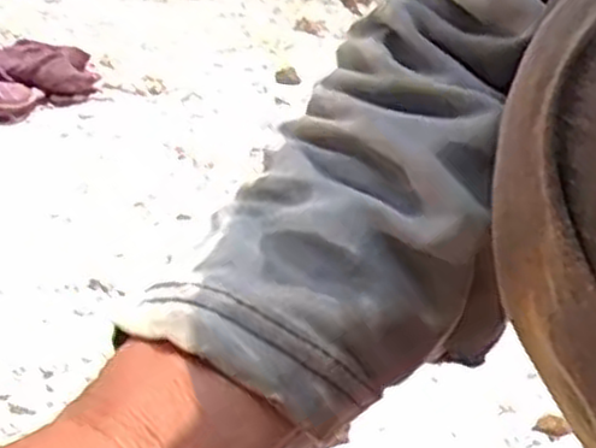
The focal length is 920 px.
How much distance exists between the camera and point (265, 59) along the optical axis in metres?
1.145

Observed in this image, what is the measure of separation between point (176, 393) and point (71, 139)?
0.717 meters

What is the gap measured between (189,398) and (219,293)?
0.027 meters

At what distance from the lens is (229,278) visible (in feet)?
0.719

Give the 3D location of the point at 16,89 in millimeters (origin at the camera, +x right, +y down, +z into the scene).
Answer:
(-281, -134, 910)

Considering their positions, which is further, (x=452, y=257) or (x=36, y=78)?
(x=36, y=78)

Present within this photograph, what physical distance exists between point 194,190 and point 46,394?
0.285 meters

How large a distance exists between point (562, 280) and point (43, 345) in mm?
486

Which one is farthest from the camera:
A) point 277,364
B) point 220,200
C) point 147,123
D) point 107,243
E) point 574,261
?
point 147,123

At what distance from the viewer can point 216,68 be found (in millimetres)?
1101

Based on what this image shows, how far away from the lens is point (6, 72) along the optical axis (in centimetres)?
93.0

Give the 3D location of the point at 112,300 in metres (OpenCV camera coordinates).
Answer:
(-0.135, 0.056, 0.664)

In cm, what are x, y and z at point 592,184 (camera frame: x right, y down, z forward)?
(5.1, -0.7, 16.5)

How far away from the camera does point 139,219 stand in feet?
2.484

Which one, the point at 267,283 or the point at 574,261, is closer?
the point at 574,261

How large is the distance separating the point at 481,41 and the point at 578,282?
9.5cm

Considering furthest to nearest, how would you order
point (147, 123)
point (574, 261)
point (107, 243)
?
1. point (147, 123)
2. point (107, 243)
3. point (574, 261)

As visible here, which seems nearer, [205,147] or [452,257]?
[452,257]

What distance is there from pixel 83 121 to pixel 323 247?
2.402ft

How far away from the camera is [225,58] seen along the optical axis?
113.9cm

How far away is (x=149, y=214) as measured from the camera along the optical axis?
76.7cm

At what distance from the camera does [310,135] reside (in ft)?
0.819

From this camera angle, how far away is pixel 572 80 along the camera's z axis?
0.562 feet
